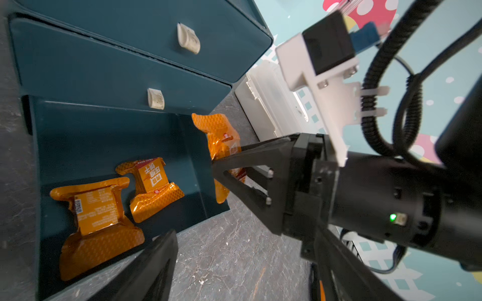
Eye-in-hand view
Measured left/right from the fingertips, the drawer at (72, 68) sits 5.3 inches to the left.
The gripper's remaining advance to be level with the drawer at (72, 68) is 3.2 inches.
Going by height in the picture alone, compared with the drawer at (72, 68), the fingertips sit lower.
